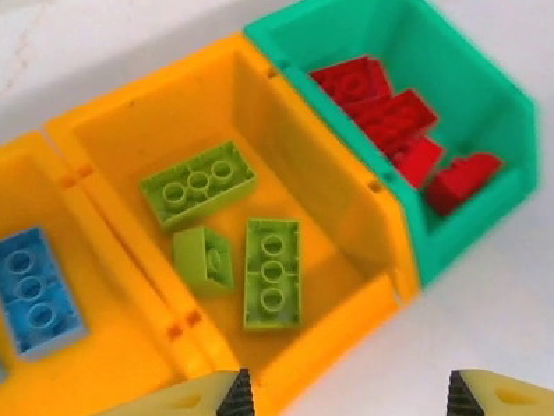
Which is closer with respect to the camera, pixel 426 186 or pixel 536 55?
pixel 426 186

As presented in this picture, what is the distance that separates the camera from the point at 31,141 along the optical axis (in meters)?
0.275

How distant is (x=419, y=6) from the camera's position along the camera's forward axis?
347 millimetres

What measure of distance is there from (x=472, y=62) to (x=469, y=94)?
0.078ft

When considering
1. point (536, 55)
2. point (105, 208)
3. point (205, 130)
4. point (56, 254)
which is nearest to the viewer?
point (105, 208)

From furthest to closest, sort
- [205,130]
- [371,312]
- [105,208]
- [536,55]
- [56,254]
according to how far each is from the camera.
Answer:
1. [536,55]
2. [205,130]
3. [56,254]
4. [371,312]
5. [105,208]

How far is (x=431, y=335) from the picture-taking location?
336 mm

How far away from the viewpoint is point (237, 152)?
0.346 meters

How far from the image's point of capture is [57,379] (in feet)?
0.993

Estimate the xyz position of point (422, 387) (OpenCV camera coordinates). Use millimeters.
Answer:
(87, 107, 322)

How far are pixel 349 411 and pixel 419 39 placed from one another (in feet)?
0.789

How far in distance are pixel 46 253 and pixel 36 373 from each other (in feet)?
0.205

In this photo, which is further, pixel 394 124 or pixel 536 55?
pixel 536 55

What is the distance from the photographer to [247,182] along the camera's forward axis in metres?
0.337

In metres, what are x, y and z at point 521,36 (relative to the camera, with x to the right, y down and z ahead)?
(0.214, -0.150, 0.457)

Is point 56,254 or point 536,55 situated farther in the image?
point 536,55

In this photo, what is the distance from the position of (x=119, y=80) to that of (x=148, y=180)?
99mm

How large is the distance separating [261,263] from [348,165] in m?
0.080

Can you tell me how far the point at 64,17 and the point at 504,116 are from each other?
1.028ft

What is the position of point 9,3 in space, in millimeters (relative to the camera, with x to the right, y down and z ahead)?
(-193, -148, 414)

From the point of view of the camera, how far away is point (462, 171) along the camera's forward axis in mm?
348

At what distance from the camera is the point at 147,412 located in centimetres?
7.8

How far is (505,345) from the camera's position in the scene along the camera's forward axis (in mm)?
338
